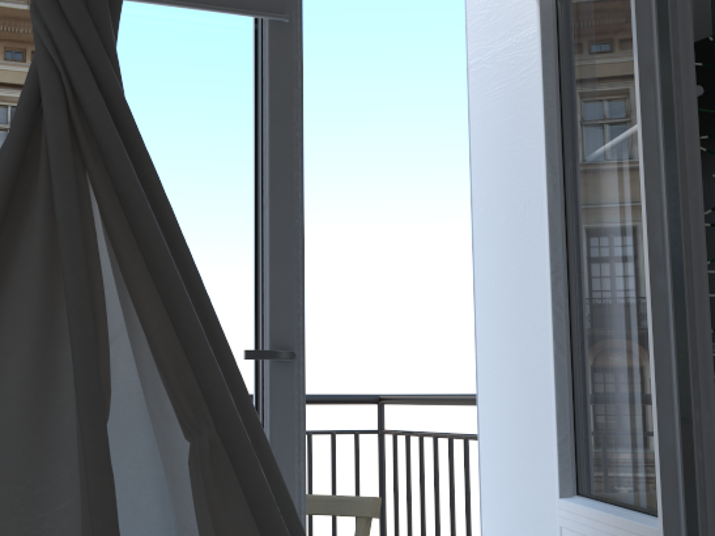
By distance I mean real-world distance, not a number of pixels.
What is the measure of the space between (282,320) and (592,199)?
61 centimetres

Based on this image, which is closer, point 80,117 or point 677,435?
point 80,117

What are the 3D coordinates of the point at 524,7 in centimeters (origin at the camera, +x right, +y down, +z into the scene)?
(37, -58, 259)

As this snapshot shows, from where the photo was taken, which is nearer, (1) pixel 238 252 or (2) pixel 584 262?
(1) pixel 238 252

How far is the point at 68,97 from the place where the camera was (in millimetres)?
1117

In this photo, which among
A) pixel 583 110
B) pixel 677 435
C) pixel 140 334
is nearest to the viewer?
pixel 140 334

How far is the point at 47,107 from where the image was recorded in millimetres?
1101

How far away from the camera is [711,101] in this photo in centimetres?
220

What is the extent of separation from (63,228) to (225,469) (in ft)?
0.86

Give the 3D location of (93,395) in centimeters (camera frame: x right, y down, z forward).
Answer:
(-22, 11, 96)

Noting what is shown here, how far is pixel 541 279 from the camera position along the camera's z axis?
251cm

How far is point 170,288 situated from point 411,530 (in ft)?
11.0

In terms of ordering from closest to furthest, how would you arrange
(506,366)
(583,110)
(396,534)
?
(583,110) → (506,366) → (396,534)

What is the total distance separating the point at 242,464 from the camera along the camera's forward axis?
1.04 metres

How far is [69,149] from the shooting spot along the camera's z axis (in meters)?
1.08

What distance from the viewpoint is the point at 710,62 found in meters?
2.21

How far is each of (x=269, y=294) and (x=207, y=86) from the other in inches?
15.5

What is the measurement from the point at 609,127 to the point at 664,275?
0.37 m

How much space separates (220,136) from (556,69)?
0.72 metres

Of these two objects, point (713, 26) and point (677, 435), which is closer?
point (677, 435)

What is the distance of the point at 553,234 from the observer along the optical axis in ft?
7.63

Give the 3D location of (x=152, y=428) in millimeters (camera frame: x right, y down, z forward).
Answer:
(-226, 176, 1268)

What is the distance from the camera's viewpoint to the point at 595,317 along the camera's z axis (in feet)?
7.07
